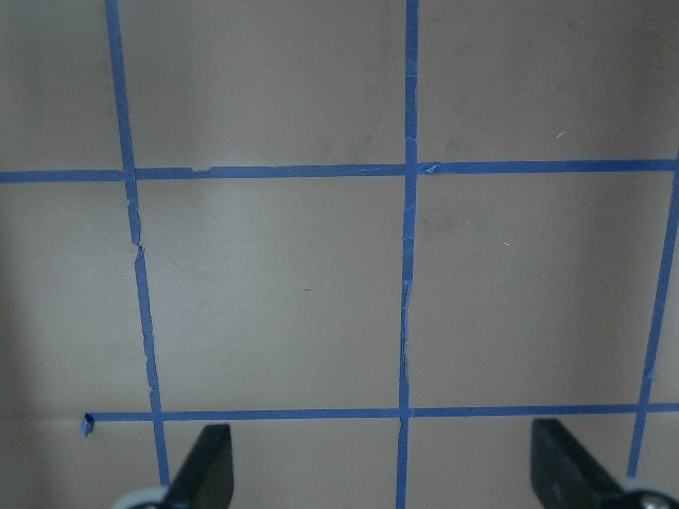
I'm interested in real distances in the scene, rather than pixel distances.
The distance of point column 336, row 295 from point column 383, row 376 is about 3.7 in.
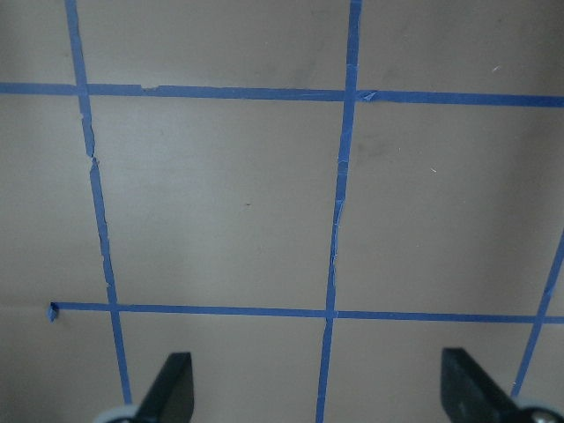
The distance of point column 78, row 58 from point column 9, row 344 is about 13.6 in.
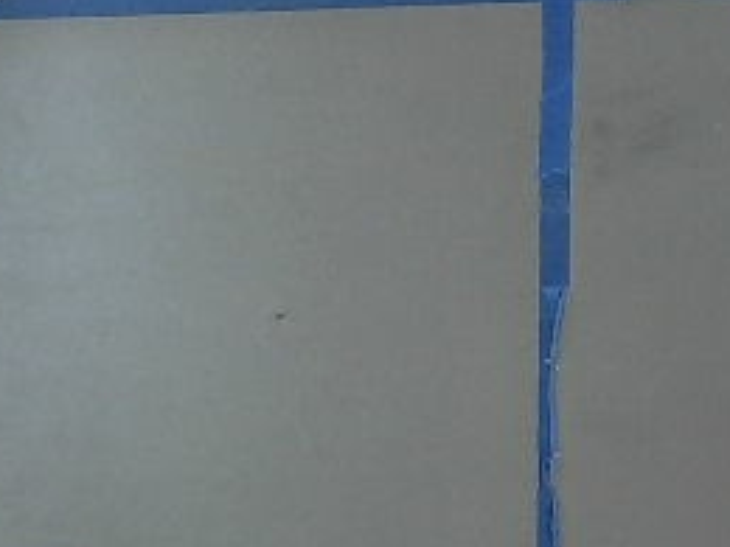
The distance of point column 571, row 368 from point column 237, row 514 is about 5.0 in.
